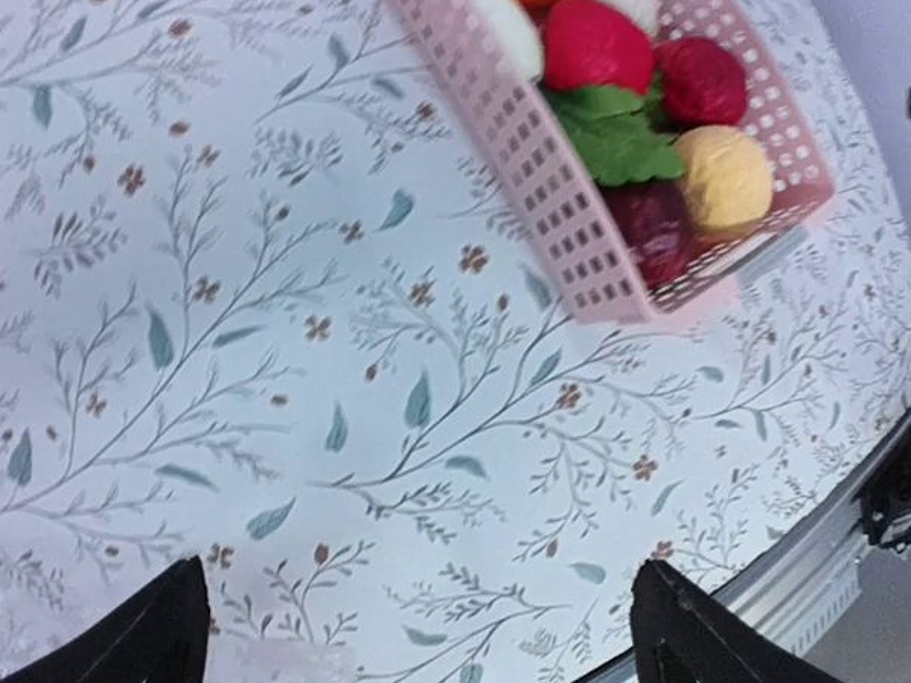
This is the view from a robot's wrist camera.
How far forward is the pink basket at 578,240, measured from the fingertips along where the gripper points?
~17.6 cm
Determine the lateral and vertical displacement of the end effector required to align it with the pink basket at 578,240 in the gripper's frame.
right 7.6 cm, up 2.3 cm
